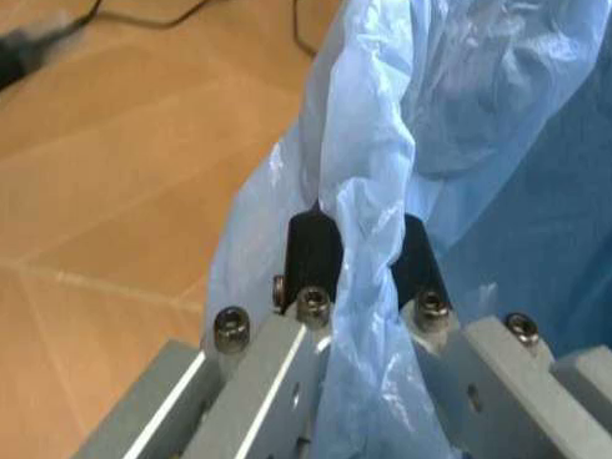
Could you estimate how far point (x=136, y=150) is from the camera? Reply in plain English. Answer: The camera sees point (x=136, y=150) at a depth of 65.0 centimetres.
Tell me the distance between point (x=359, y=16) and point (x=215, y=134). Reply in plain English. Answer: distance from point (x=359, y=16) to point (x=215, y=134) is roughly 63.8 centimetres
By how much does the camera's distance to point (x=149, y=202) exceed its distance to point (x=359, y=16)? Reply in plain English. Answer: Along the optical axis, point (x=149, y=202) is offset behind point (x=359, y=16) by 51.2 centimetres.
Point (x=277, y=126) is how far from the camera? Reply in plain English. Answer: Along the camera's viewing axis, point (x=277, y=126) is 76.7 centimetres out.
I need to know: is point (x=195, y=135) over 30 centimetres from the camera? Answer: Yes.
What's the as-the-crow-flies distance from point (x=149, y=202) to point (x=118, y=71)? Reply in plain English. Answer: Point (x=118, y=71) lies at a distance from point (x=149, y=202) of about 23.5 centimetres.
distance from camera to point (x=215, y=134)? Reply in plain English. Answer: Point (x=215, y=134) is at a depth of 70.6 centimetres.
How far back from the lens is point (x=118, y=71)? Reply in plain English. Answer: The camera sees point (x=118, y=71) at a depth of 72.0 centimetres.
